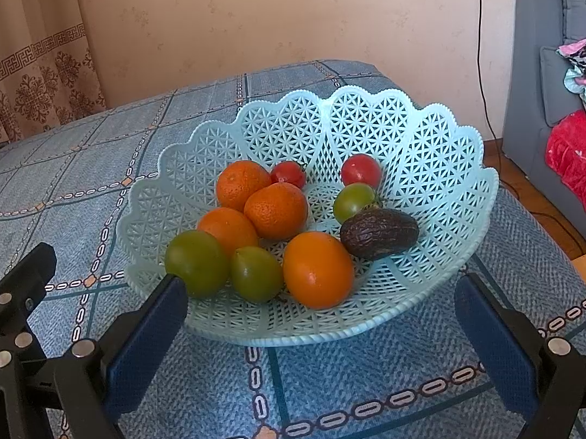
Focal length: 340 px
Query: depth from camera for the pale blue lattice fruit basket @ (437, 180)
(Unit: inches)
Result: 8.0 in.
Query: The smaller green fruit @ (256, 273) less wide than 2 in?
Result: Yep.
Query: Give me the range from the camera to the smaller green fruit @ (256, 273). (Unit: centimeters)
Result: The depth is 15.8 cm.
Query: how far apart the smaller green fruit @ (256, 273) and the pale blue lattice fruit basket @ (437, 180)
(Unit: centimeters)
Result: They're about 12.5 cm apart.
